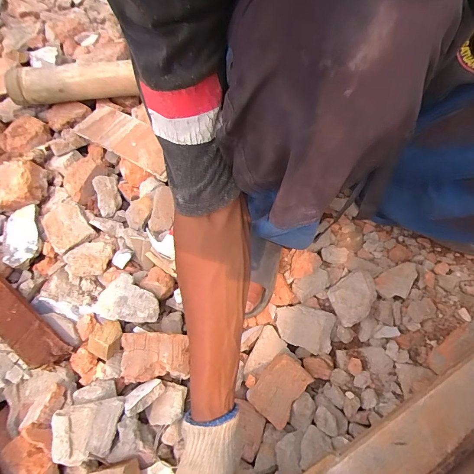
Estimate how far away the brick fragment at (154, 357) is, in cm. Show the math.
Opposite edges: (121, 359), (188, 359)
Real size ~ 10.4 cm
Apparent size = 188 - 121 = 67 px
Focal length ~ 340 px
Distance from the camera = focal length * real size / apparent size = 340 * 10.4 / 67 = 52.8 cm
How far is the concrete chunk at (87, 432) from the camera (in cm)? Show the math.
Opposite edges: (51, 432), (116, 432)
Real size ~ 8.9 cm
Apparent size = 116 - 51 = 65 px
Distance from the camera = focal length * real size / apparent size = 340 * 8.9 / 65 = 46.6 cm
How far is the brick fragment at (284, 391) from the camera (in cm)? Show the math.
Opposite edges: (297, 361), (261, 415)
Real size ~ 9.3 cm
Apparent size = sqrt((297 - 261)**2 + (415 - 361)**2) = 65 px
Distance from the camera = focal length * real size / apparent size = 340 * 9.3 / 65 = 48.6 cm
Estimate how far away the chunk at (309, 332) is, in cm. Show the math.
Opposite edges: (275, 323), (335, 323)
Real size ~ 9.4 cm
Apparent size = 335 - 275 = 60 px
Distance from the camera = focal length * real size / apparent size = 340 * 9.4 / 60 = 53.3 cm
